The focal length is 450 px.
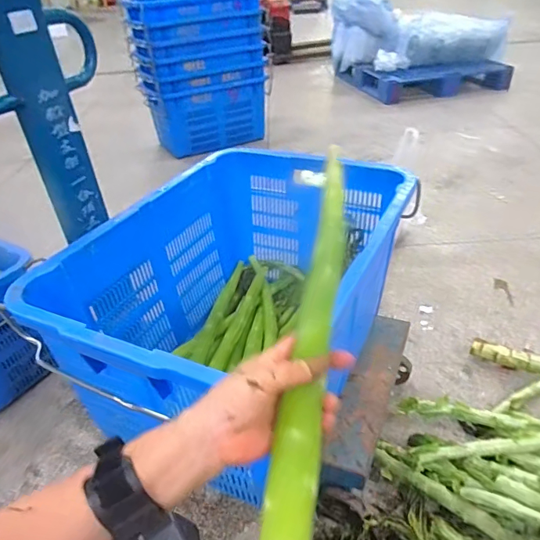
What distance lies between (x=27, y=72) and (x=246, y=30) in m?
2.001

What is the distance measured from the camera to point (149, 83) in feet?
8.433

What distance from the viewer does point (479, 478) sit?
0.862m

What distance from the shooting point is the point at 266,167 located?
1113mm

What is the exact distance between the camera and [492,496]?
77.9cm

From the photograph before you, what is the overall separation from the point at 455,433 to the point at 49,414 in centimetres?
105.9

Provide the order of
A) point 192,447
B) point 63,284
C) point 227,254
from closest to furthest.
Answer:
point 192,447
point 63,284
point 227,254

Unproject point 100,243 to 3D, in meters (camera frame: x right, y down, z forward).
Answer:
(-0.303, -0.043, 0.811)

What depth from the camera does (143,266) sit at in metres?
0.916

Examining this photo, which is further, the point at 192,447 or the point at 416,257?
the point at 416,257

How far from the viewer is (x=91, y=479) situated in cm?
30.3

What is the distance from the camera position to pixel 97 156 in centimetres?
245.0

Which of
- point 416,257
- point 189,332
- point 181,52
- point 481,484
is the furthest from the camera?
point 181,52

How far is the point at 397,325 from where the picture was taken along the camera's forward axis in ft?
3.722

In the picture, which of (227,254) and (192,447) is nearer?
(192,447)

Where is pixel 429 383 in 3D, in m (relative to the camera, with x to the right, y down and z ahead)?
(0.422, 0.302, 1.153)

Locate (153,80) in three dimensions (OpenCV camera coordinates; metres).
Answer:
(-0.633, -1.013, 2.558)

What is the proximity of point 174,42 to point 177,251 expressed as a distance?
1.929 meters

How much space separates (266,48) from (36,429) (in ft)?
7.553

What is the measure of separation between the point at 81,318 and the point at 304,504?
1.977ft

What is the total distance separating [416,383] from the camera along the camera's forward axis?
1.154 meters

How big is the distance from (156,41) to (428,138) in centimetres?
149.8

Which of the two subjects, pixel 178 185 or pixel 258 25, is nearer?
pixel 178 185
